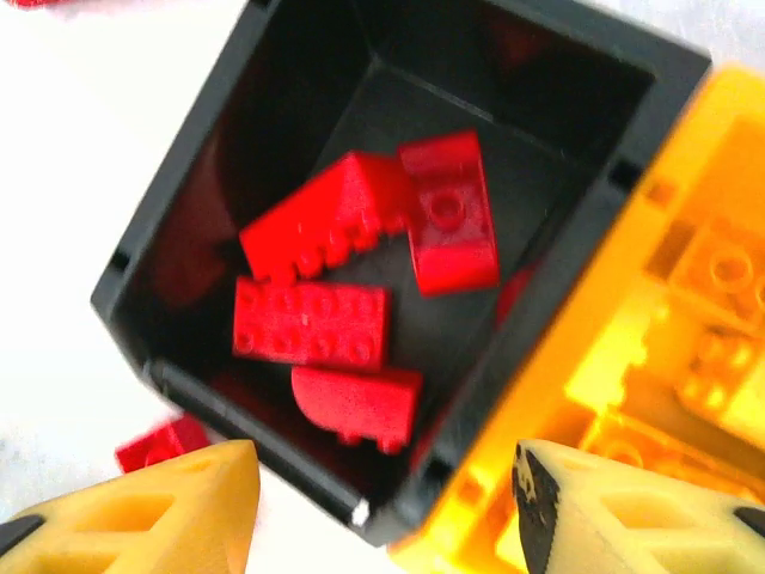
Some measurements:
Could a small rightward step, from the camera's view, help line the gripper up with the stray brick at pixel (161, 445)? No
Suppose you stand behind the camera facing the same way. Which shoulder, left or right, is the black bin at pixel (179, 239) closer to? Left
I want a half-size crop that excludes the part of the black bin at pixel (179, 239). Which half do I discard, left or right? Left
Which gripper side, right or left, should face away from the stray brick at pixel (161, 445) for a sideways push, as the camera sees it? Right
